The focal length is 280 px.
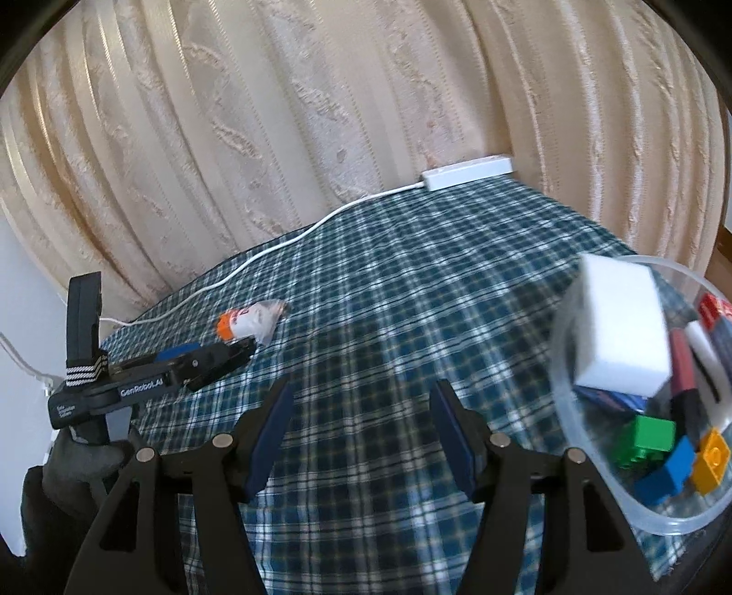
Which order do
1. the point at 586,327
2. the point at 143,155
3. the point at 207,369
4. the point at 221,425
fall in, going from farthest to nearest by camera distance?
the point at 143,155 > the point at 221,425 > the point at 207,369 > the point at 586,327

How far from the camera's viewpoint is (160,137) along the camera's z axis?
33.0 cm

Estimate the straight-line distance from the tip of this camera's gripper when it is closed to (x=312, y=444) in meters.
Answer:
0.099

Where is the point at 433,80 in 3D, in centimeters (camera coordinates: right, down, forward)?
(12.6, -39.6, 34.9)

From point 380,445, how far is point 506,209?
343mm

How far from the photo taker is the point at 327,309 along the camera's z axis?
30.9 centimetres

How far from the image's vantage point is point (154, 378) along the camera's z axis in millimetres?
151

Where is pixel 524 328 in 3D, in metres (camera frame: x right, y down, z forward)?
(0.131, 0.013, 0.197)

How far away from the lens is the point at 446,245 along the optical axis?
32.1 cm

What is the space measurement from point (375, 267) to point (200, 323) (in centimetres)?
29.7

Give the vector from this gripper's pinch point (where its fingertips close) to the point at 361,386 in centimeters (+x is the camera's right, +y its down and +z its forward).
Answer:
(0.0, 2.3, 9.0)

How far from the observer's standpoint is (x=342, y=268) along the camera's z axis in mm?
364

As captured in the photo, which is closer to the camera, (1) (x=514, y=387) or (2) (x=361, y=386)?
(1) (x=514, y=387)

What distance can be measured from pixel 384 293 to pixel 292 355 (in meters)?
0.114

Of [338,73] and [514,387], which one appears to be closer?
[514,387]

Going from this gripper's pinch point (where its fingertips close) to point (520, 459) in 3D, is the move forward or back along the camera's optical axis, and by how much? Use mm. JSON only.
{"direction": "back", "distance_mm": 67}

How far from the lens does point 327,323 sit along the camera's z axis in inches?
11.50

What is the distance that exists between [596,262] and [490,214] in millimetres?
231

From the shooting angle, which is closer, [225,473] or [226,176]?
[225,473]

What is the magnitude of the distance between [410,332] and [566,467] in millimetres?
188

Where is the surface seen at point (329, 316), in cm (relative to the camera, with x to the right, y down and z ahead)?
(-3.3, 0.5, 29.8)

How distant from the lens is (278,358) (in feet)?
0.908

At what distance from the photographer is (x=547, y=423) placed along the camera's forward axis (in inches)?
5.50

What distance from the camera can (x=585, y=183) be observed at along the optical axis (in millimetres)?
373

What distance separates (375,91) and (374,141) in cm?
9.4

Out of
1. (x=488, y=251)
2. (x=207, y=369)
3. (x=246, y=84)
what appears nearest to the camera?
(x=207, y=369)

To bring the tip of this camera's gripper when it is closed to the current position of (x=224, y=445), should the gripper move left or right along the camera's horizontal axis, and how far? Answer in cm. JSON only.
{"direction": "left", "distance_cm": 4.1}
